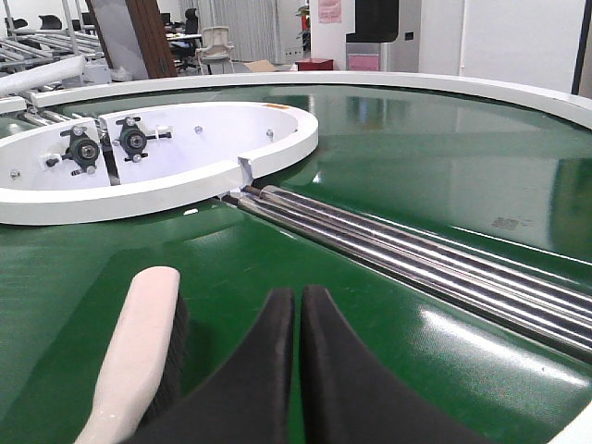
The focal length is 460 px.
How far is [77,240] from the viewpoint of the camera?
555 millimetres

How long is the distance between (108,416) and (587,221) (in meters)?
0.520

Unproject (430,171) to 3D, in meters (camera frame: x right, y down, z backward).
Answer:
(0.209, -0.056, -0.704)

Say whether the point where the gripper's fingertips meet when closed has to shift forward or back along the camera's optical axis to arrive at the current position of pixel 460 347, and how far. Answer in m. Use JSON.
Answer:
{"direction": "forward", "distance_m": 0.222}

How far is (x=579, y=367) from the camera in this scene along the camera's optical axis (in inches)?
12.51

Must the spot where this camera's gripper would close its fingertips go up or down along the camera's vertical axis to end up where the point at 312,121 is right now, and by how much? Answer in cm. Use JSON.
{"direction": "up", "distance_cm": 19.7}

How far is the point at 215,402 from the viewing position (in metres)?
0.068

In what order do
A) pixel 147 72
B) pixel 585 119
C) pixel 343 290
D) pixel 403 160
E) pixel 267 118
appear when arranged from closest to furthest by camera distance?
pixel 343 290
pixel 403 160
pixel 585 119
pixel 267 118
pixel 147 72

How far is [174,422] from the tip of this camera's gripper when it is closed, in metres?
0.060

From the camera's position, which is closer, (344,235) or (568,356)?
(568,356)

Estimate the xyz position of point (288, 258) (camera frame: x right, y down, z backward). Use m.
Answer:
(-0.007, 0.054, -0.483)

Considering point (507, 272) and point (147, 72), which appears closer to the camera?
point (507, 272)

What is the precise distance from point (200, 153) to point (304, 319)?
1082mm

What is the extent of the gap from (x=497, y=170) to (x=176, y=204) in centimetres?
47.0

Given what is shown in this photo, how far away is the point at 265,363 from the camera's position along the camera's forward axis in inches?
3.18

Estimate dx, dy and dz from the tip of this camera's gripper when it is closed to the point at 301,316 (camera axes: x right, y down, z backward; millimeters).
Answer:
(1, -4, 12)

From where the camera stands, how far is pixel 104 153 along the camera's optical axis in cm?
105.5

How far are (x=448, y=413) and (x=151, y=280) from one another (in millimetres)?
228

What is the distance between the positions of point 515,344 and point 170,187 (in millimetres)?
438

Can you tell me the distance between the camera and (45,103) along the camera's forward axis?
1.427 m

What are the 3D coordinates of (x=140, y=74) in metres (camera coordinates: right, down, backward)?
(-0.705, -0.611, -2.105)

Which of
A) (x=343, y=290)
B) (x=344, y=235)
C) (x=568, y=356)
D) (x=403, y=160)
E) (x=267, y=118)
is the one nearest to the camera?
(x=568, y=356)

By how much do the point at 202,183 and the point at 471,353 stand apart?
16.13 inches

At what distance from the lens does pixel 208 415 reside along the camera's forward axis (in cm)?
6.4

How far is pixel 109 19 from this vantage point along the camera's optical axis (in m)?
2.114

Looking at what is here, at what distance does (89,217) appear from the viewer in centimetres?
58.7

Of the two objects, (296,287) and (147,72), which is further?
(147,72)
